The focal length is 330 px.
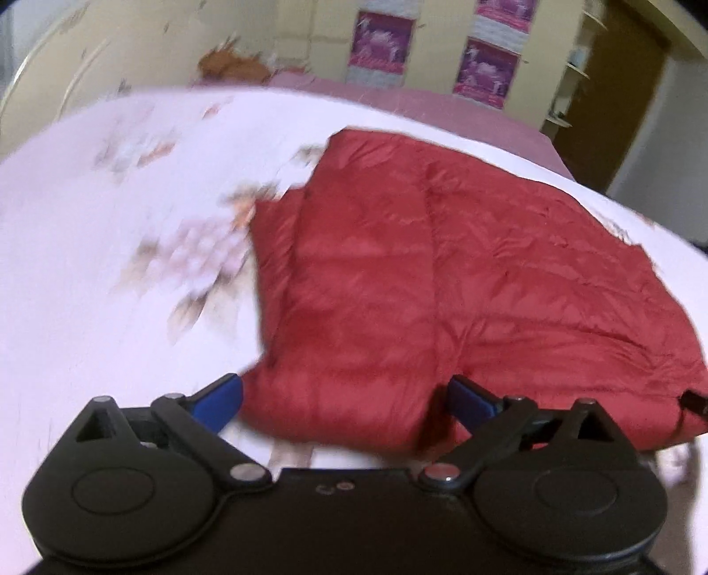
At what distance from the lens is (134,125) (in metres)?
0.35

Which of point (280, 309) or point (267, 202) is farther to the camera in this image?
point (267, 202)

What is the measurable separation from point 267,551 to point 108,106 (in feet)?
2.31

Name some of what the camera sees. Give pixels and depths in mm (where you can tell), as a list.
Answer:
- red quilted jacket (441, 274)
- white flowered bedsheet (111, 265): 202 mm

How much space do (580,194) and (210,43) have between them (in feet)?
5.35

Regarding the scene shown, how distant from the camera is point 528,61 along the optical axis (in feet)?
4.92

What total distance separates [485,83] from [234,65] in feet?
5.22

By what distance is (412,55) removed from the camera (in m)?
1.68

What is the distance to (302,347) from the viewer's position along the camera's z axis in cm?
14.8

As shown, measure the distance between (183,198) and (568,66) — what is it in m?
2.70

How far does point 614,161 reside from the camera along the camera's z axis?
6.943 ft

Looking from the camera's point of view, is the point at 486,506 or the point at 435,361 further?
the point at 435,361

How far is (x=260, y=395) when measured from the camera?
0.14 meters

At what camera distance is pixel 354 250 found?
0.19 m

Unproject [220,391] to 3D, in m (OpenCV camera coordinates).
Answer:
(-0.049, 0.034, 0.117)

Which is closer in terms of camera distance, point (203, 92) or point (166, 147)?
point (166, 147)

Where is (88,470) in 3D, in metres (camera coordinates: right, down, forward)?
(-0.056, 0.036, 0.047)

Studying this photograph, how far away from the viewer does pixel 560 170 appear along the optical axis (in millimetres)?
1172
